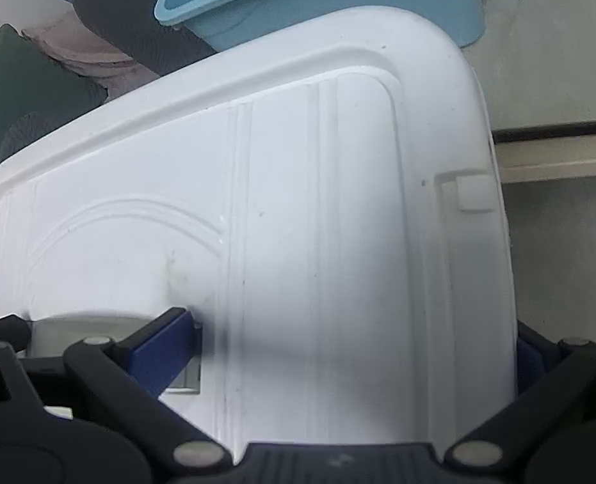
As for pixel (458, 286) and pixel (324, 185), the farther away is pixel (324, 185).
Pixel (511, 146) sits 14.6 in from the camera.
The camera is separated from pixel (103, 281) by 6.8 in.
The z-distance from the camera to pixel (456, 422) is 4.0 in.
From the lens, pixel (136, 411) is about 2.8 in away.
The Euclidean distance from pixel (136, 411) to pixel (458, 286) measures 3.0 in.
As the crow flies, pixel (103, 281) to pixel (511, 146) is 13.2 in.
